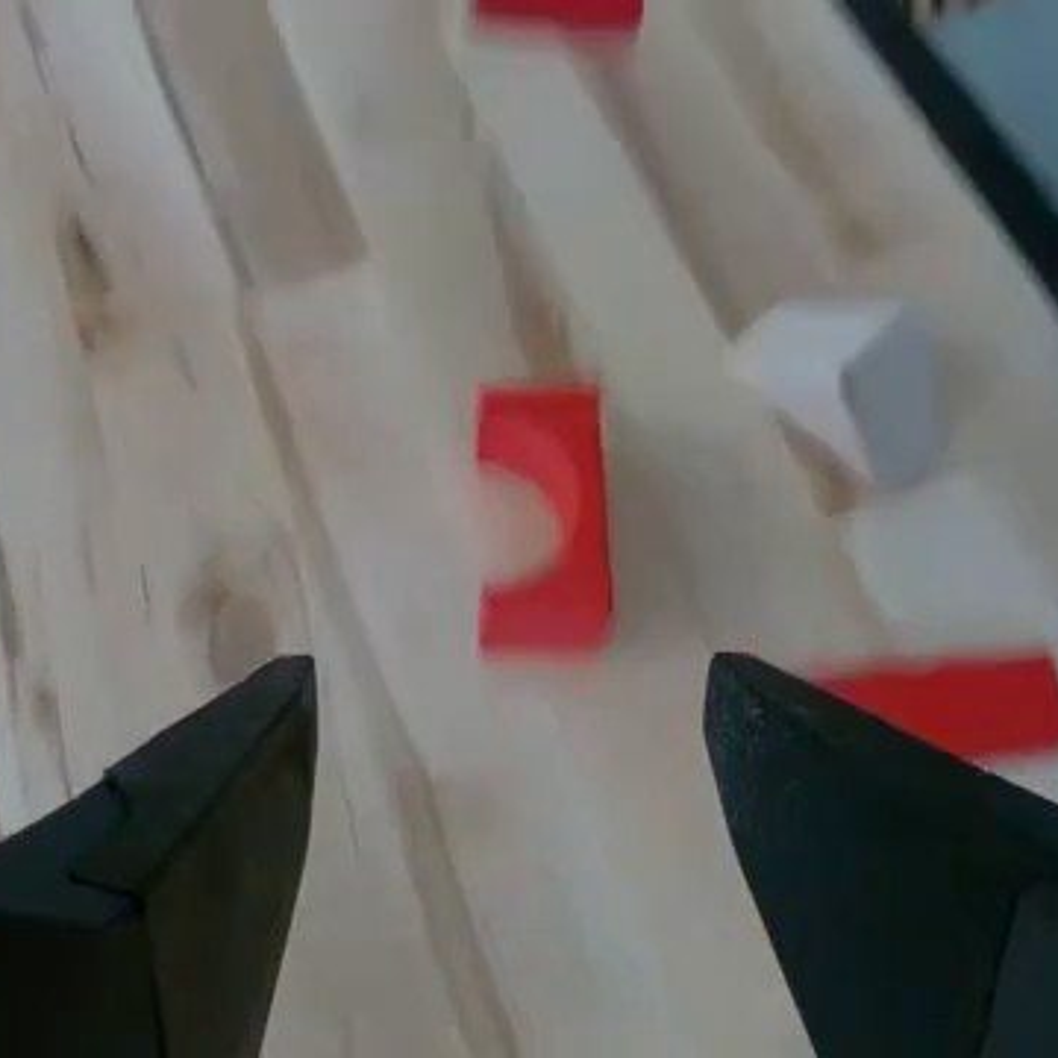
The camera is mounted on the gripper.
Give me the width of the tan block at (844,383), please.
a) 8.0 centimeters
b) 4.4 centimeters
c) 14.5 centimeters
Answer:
b
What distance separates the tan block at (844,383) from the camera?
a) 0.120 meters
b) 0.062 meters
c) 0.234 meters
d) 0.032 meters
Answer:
c
